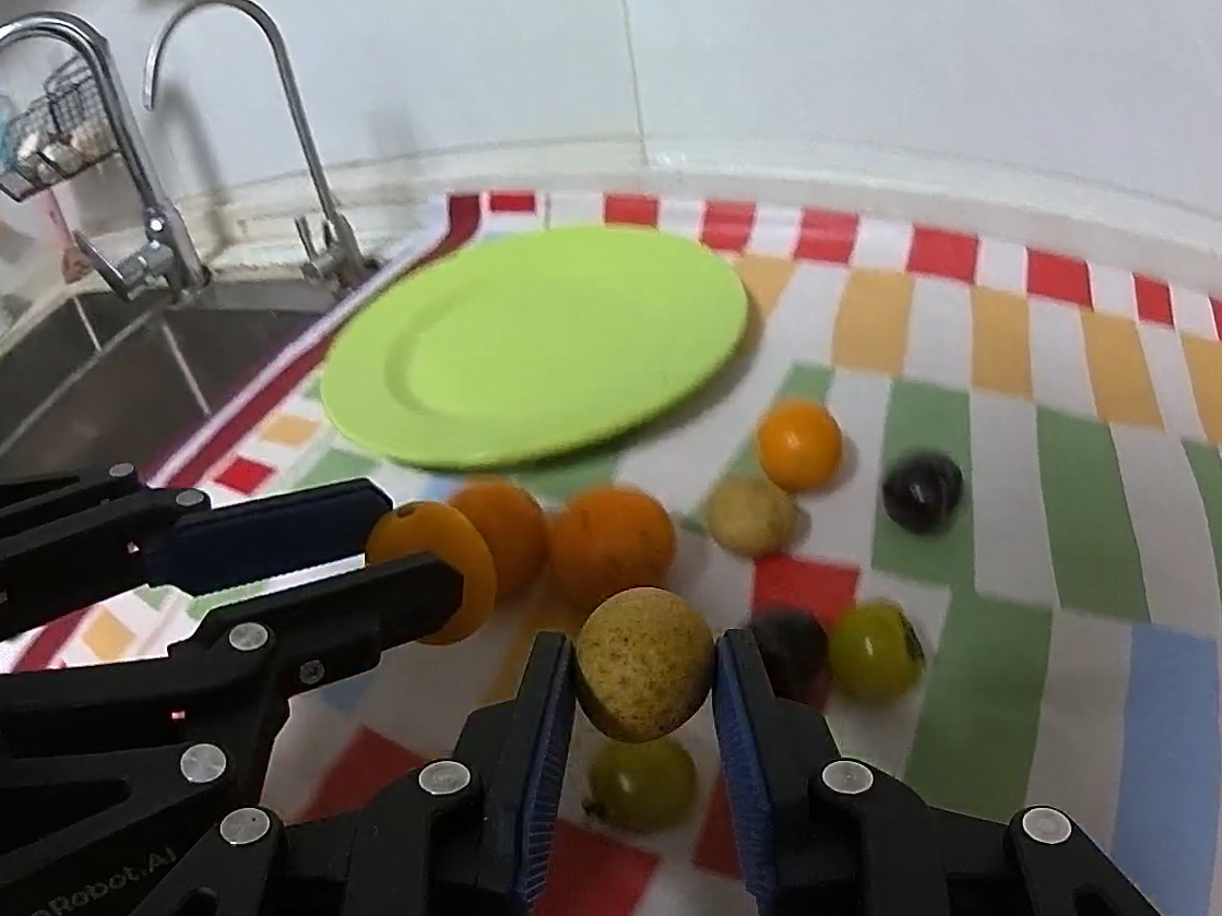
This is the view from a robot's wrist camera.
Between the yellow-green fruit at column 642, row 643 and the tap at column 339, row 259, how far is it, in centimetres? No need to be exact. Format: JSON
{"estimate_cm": 45}
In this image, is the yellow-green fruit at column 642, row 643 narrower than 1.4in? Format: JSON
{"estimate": true}
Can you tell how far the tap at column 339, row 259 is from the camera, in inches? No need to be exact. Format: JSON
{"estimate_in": 18}
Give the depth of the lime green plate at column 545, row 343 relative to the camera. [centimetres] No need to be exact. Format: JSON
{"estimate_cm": 34}
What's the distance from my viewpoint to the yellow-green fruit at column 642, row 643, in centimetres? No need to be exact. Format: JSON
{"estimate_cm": 11}
